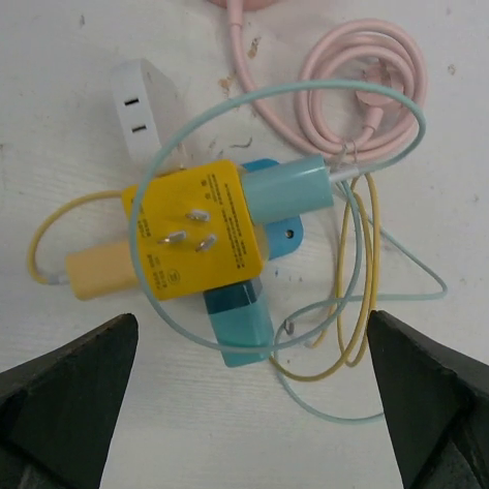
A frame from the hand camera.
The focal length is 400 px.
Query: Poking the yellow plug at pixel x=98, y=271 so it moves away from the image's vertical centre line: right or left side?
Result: right
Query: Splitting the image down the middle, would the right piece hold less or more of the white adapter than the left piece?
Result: less
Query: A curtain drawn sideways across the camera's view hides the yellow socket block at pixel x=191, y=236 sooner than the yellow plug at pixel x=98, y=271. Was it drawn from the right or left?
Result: right
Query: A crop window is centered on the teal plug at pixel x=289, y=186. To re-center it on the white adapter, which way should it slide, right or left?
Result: left
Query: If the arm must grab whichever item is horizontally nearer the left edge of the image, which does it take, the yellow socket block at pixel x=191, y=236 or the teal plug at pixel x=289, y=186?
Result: the yellow socket block
